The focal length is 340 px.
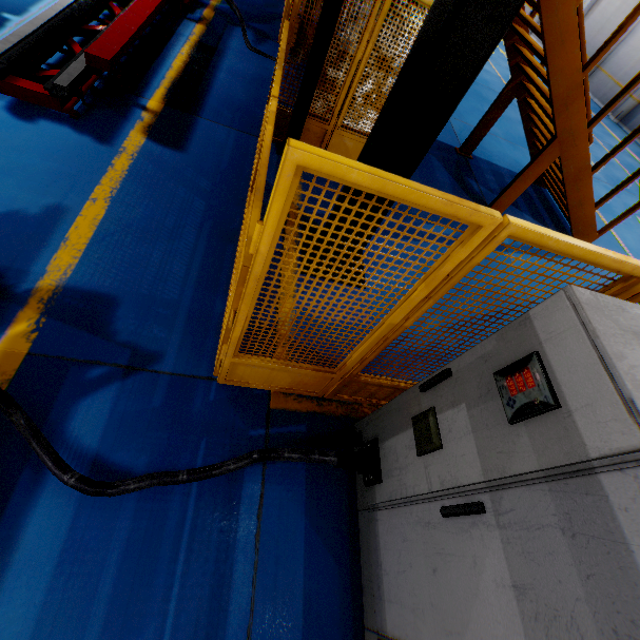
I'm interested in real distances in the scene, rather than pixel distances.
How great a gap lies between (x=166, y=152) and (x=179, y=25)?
395cm

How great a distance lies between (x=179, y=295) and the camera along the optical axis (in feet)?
10.7

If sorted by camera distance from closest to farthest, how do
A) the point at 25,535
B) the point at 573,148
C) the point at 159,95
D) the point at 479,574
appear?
the point at 479,574
the point at 25,535
the point at 159,95
the point at 573,148

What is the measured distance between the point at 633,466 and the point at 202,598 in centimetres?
244

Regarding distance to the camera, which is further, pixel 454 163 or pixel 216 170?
pixel 454 163

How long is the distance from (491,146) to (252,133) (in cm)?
662

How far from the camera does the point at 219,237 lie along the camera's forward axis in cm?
381

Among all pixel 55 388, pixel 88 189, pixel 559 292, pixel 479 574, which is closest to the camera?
pixel 559 292

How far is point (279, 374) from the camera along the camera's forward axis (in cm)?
285

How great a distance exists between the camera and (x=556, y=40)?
419cm

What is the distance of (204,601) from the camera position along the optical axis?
2182mm

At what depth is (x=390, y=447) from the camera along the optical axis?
2478mm

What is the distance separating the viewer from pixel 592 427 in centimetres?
126

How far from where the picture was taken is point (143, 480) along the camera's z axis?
2.34m

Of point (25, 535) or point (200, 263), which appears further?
point (200, 263)

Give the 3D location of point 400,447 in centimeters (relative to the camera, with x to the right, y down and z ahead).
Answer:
(55, 88, 237)

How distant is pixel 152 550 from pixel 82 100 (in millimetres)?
5027

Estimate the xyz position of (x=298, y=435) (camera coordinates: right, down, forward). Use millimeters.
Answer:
(-187, 1005, 2953)

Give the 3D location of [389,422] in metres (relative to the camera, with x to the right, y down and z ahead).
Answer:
(0.52, 0.76, 2.55)

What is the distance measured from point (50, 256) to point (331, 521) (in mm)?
3335

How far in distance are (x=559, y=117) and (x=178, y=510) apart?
6.76 metres

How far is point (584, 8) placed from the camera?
62.2 feet

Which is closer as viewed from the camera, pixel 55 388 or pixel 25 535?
pixel 25 535
